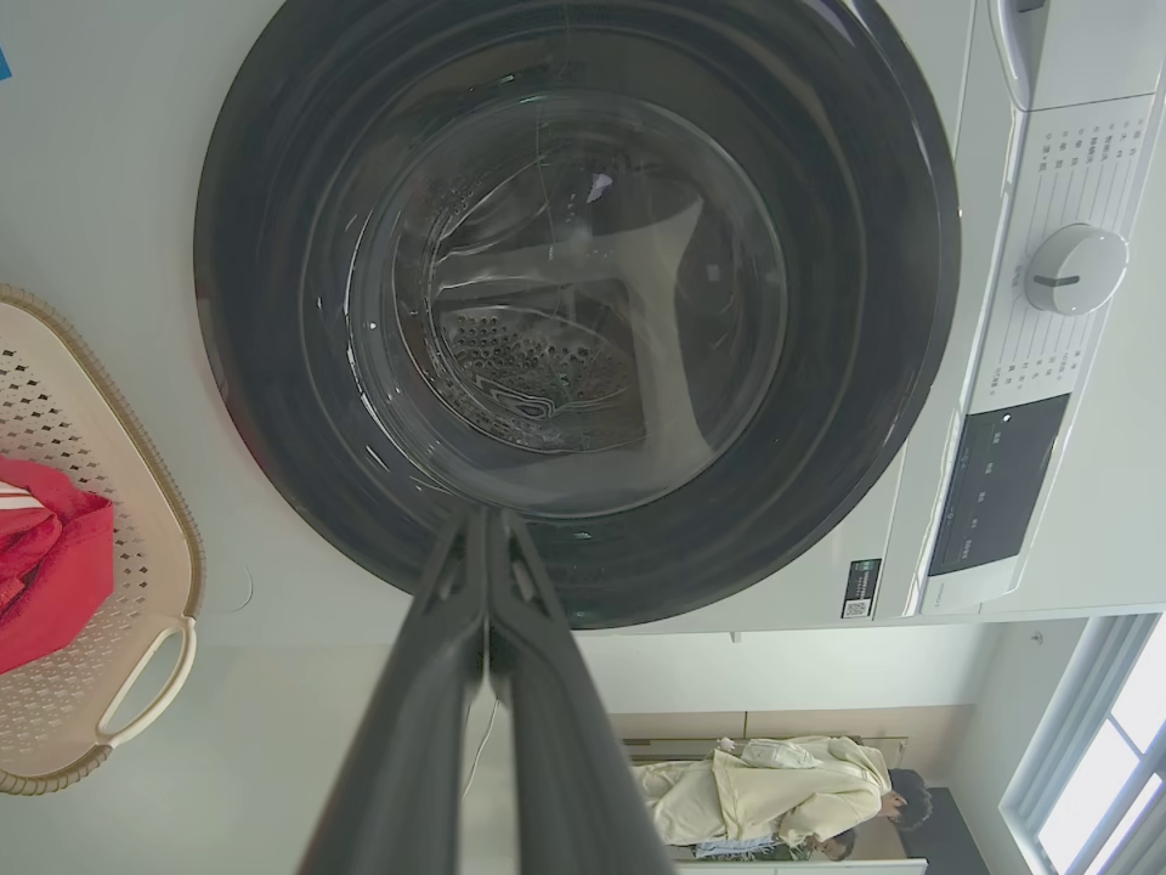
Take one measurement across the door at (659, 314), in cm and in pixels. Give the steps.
Real size ≈ 42.8 cm
Edges: (199, 314), (951, 314)
Size in the image = 951 - 199 = 752 px
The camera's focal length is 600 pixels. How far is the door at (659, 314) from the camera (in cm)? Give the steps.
Distance from the camera = focal length · real size / size in the image = 600 · 42.8 / 752 = 34.1 cm
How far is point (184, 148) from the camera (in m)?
0.339
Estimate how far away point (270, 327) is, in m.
0.362
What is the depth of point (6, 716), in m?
0.353
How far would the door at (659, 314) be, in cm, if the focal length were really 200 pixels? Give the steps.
Distance from the camera = focal length · real size / size in the image = 200 · 42.8 / 752 = 11.4 cm
